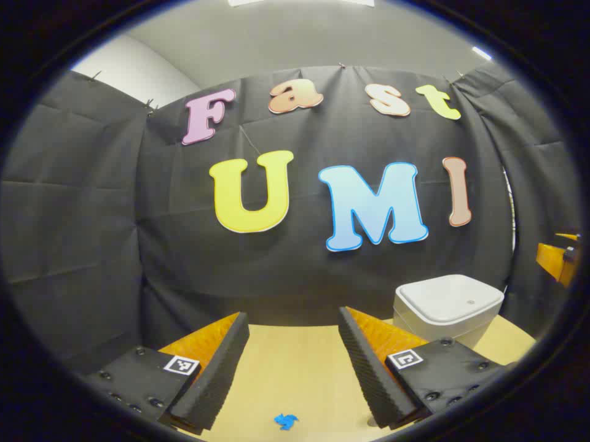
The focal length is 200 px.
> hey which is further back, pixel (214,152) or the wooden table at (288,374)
pixel (214,152)
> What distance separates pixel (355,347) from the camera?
9 cm
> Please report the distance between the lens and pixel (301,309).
68 cm
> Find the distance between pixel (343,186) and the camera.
66 cm
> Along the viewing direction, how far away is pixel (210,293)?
72 cm
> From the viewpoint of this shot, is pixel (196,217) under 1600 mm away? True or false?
true
